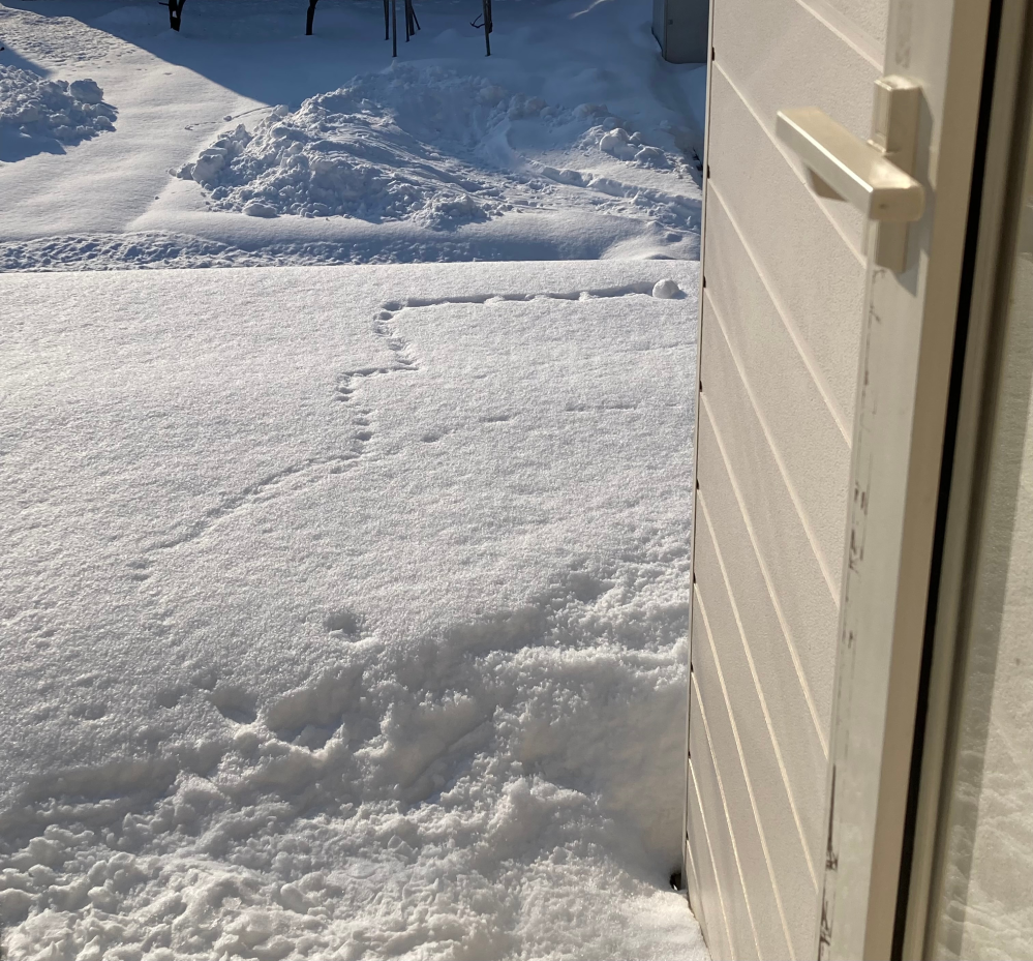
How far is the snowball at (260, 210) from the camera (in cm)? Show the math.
Edges: (243, 207), (277, 212)
Physical size ≈ 18.6 cm
Size in pixels = √((277 − 243)² + (212 − 207)²) = 34 px
Focal length ≈ 1070 px
Depth = focal length × physical size / size in pixels = 1070 × 18.6 / 34 = 585.4 cm
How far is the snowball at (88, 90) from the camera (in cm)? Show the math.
Edges: (69, 91), (102, 91)
Physical size ≈ 24.6 cm
Size in pixels = 102 − 69 = 33 px
Depth = focal length × physical size / size in pixels = 1070 × 24.6 / 33 = 797.6 cm
